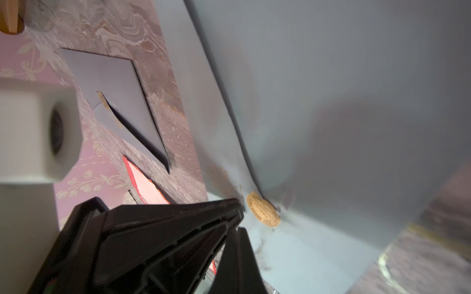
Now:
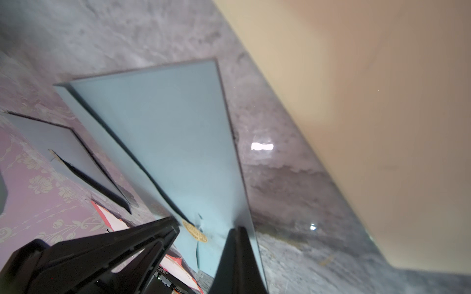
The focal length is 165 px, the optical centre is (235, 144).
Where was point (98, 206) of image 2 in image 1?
[129, 163]
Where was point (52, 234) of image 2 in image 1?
[82, 182]
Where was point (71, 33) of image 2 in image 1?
out of view
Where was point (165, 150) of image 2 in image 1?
[274, 75]
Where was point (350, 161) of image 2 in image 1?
out of view
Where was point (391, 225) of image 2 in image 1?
out of view
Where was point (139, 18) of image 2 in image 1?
out of view
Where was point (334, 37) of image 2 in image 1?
out of view
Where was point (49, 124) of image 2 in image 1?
[107, 56]
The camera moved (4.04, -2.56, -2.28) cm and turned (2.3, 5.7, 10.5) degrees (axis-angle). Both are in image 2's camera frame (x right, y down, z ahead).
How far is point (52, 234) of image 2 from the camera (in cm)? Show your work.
Same point in image 1: (82, 182)
Lens distortion: small, but non-square pixels can throw off triangulation
Depth ~ 48.8 cm
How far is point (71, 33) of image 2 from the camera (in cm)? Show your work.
Same point in image 1: out of view, so can't triangulate
Depth ~ 6.9 cm
